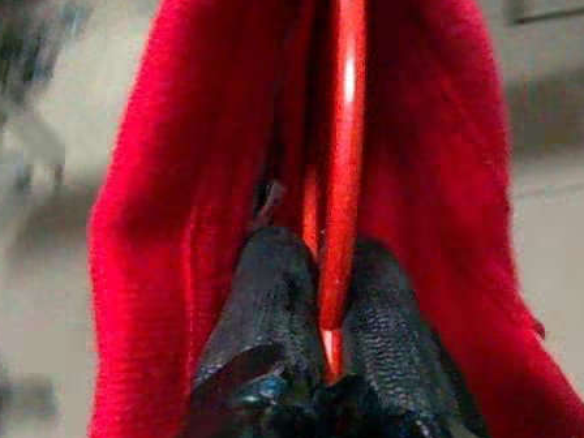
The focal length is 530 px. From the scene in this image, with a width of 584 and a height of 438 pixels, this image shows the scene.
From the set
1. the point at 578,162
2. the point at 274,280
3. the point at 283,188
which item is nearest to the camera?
the point at 274,280

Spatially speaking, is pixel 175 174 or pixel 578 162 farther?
pixel 578 162

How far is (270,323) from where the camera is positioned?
0.210 feet

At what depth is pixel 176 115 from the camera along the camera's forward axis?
0.275 ft

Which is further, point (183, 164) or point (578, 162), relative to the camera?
point (578, 162)

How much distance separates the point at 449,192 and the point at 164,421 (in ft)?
0.21

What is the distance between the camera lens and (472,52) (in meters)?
0.09

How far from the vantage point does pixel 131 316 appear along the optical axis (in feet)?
0.27

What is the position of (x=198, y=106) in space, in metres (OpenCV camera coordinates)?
(-0.015, -0.018, 0.086)

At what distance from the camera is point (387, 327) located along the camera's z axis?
0.07 meters

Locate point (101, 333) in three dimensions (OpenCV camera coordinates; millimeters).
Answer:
(-31, 18, 84)

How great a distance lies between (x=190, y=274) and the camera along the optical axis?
0.09 m

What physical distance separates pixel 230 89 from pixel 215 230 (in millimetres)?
24

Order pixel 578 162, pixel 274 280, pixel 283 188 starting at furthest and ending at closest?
pixel 578 162, pixel 283 188, pixel 274 280

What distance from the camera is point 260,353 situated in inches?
2.36

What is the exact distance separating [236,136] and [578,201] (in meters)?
0.94

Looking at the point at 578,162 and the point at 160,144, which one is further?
the point at 578,162

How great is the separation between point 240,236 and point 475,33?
52 millimetres

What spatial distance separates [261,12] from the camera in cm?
8.8

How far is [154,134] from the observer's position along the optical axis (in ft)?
0.27

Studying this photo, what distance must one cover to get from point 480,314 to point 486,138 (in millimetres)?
33

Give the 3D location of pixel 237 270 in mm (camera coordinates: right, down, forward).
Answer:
(-9, 8, 86)

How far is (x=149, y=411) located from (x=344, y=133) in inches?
1.99
